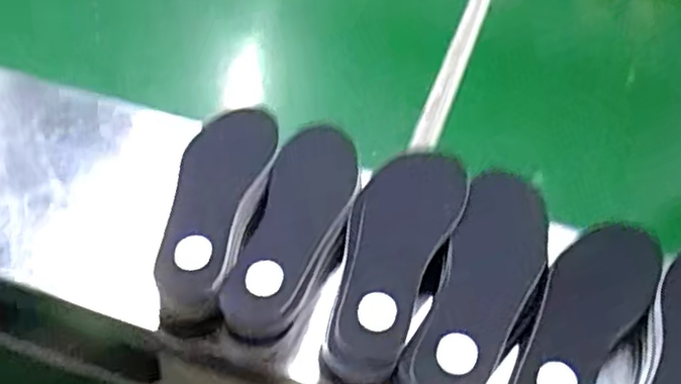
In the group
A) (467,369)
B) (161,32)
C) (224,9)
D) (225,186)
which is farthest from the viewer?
(161,32)

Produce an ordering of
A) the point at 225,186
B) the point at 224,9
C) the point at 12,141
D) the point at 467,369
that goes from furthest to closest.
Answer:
the point at 224,9, the point at 12,141, the point at 225,186, the point at 467,369

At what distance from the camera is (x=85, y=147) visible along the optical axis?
730 mm

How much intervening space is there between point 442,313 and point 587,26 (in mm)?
713

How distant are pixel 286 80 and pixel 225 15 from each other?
182mm

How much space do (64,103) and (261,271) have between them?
1.145 ft

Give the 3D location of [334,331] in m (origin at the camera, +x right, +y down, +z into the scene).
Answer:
(-0.004, 0.100, 0.509)

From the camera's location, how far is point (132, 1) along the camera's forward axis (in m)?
1.523

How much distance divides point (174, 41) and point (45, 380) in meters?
0.767

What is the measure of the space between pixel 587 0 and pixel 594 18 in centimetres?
2.9

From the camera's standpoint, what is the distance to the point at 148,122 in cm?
75.1

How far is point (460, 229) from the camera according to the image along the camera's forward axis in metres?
0.575

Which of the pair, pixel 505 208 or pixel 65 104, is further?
pixel 65 104

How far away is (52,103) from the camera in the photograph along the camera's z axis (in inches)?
29.87

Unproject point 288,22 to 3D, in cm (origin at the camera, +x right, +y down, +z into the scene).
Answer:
(-10.3, -33.4, 140.0)

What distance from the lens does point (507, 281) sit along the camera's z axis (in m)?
0.546

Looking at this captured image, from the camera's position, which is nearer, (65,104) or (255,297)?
(255,297)

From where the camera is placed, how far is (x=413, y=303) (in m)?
0.532

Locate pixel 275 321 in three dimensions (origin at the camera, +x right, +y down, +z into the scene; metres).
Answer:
(-0.049, 0.097, 0.530)

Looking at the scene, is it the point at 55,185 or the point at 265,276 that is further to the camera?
the point at 55,185

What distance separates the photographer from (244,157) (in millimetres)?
629

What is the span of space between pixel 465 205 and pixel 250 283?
0.187 meters

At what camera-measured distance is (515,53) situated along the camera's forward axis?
1.105m
